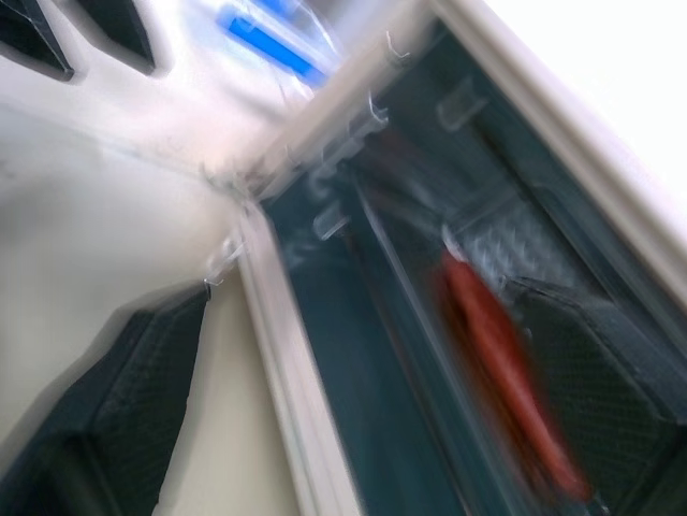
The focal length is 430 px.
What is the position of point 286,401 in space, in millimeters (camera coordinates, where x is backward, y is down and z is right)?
(-196, 67, -24)

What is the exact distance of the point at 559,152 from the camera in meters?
0.141

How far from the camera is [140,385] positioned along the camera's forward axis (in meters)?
0.065

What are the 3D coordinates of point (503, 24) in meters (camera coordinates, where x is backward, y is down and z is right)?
(-0.159, -0.089, 0.063)

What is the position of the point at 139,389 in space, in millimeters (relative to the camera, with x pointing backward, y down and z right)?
(-64, 20, -30)

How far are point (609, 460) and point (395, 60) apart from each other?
0.637 ft

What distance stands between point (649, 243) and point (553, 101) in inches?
2.16

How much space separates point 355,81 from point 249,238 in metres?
0.103

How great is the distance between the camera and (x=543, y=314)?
8.5 centimetres

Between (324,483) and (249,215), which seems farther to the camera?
(249,215)

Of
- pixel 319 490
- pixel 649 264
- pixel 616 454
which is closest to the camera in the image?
pixel 616 454

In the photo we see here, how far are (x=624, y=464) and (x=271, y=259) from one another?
0.630 ft

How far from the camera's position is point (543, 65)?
14.6 centimetres

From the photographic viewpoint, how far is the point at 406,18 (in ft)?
0.635

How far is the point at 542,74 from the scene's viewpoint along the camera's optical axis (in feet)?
0.475

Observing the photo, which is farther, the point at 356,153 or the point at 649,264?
the point at 356,153

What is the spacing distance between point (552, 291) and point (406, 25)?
160mm

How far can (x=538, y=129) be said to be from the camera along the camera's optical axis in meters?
0.148

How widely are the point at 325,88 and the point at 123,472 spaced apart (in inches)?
7.95

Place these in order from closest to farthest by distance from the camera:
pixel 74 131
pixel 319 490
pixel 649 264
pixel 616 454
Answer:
pixel 616 454 → pixel 649 264 → pixel 319 490 → pixel 74 131

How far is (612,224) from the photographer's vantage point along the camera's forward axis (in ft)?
0.435

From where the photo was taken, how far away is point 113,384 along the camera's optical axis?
60mm

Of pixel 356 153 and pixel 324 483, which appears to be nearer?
pixel 324 483
